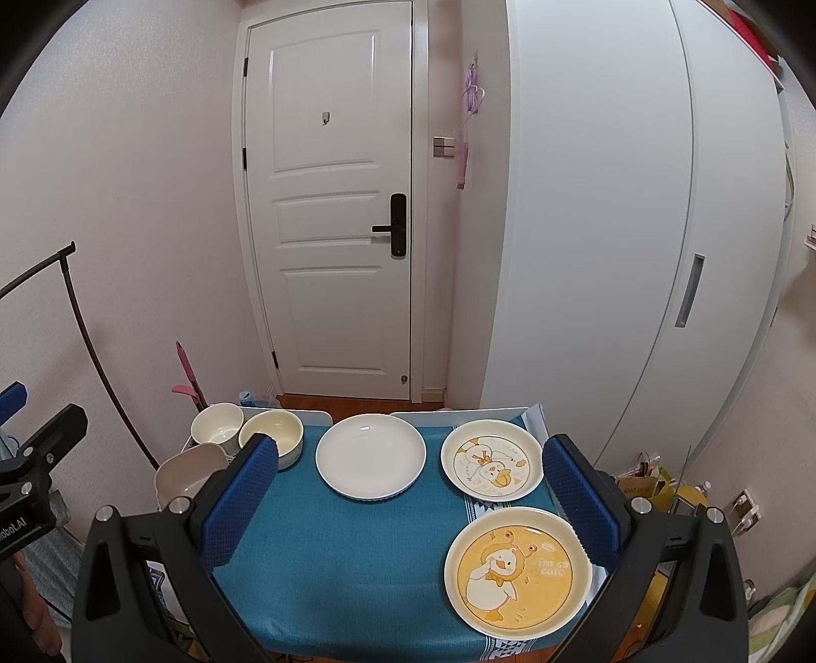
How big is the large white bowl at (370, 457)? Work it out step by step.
Actual size ≈ 17.6 cm
Opposite edges: (315, 457), (426, 457)
Size in pixels = 426 − 315 = 111 px
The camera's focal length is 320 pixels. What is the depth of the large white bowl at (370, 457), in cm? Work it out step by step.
Depth = focal length × actual size ÷ size in pixels = 320 × 17.6 ÷ 111 = 50.7 cm
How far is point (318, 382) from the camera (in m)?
1.689
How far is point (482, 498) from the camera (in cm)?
41.2
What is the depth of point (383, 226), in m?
1.262
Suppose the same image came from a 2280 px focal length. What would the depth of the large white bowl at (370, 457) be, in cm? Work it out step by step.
Depth = focal length × actual size ÷ size in pixels = 2280 × 17.6 ÷ 111 = 361.5 cm
